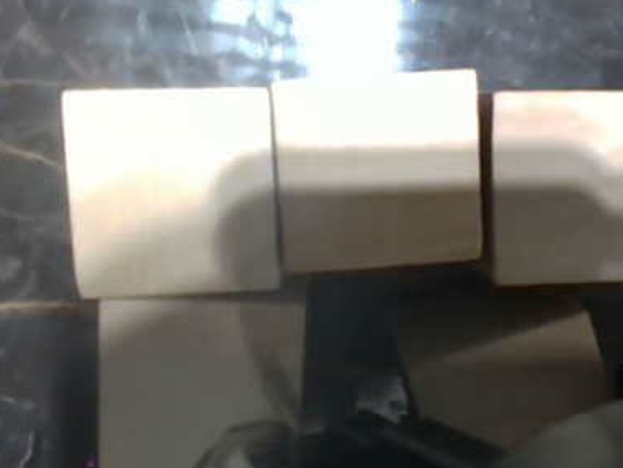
Input: At what distance from the camera does the surface at (15, 205) appear?
Output: 23.1 cm.
Input: Estimate the camera's range to the surface at (197, 225).
Output: 18.3 cm.
Input: Can you tell how far the surface at (169, 58) is from the camera?
Output: 22.4 cm.
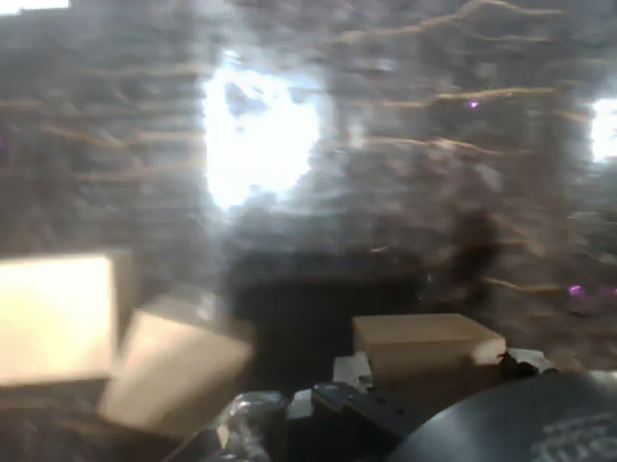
Input: At what distance from the camera does the surface at (309, 243) appear?
Output: 29.7 cm.
Input: Estimate the camera's range to the surface at (280, 109).
Output: 29.1 cm.
Input: Can you tell how far the surface at (404, 91) is from the camera?
Output: 29.6 cm.
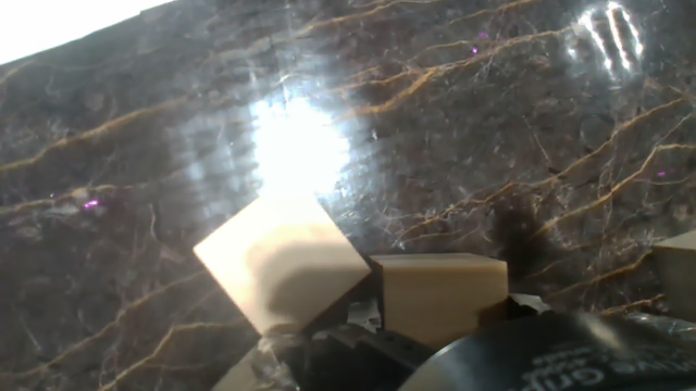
Input: At what distance from the camera does the surface at (86, 95) appear?
Output: 22.6 cm.
Input: Estimate the camera's range to the surface at (364, 116).
Output: 24.1 cm.
Input: Can you tell how far the surface at (34, 35) is from the camera?
Output: 22.3 cm.
